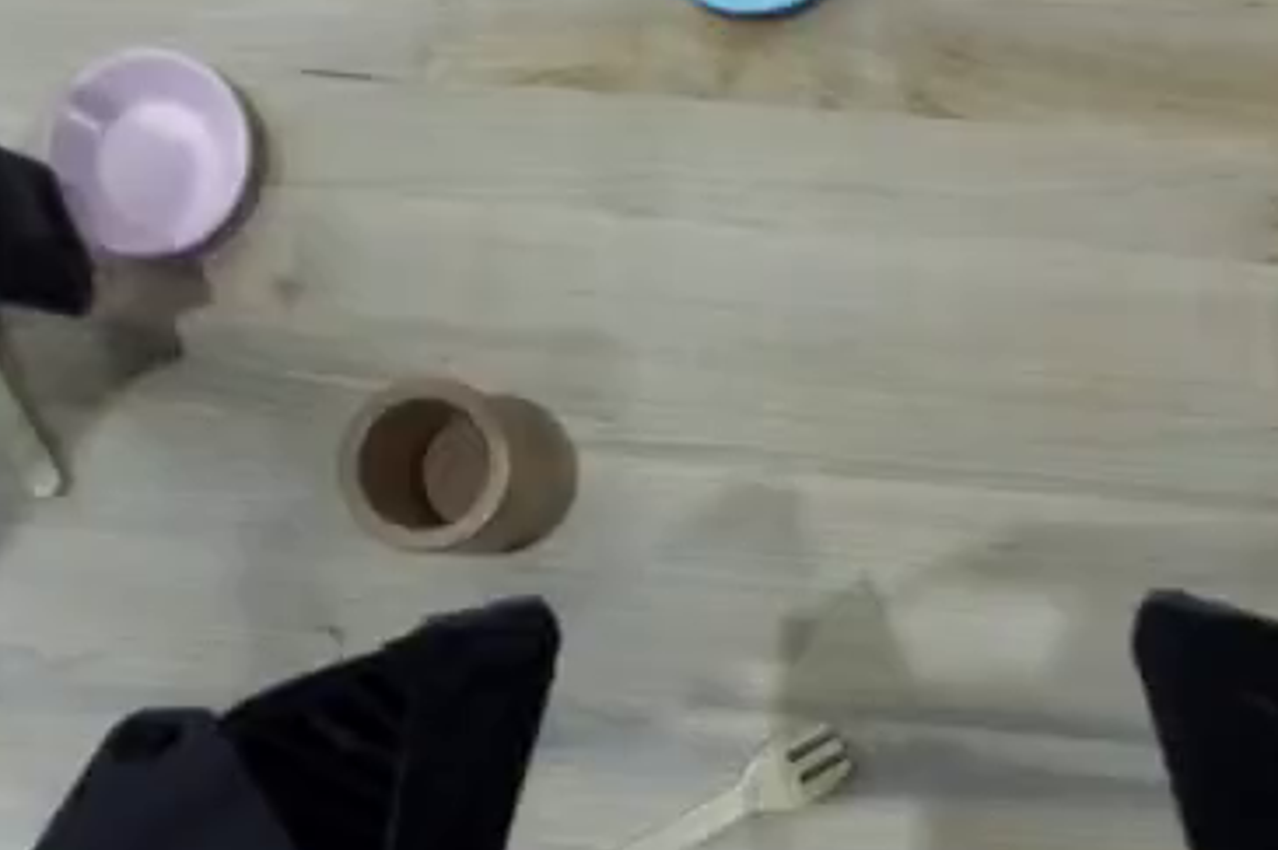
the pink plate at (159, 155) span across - 8.1 cm.
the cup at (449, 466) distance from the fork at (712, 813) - 15.7 cm.
